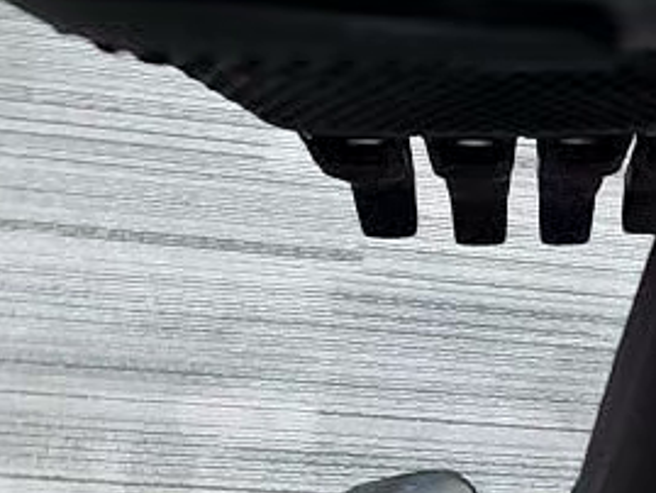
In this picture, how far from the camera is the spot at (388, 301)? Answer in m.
0.618
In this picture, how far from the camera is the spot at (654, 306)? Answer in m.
0.060
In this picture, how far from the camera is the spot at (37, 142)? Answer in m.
0.697
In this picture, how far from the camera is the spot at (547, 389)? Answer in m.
0.577
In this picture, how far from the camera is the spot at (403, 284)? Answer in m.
0.620
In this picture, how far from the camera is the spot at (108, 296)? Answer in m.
0.652
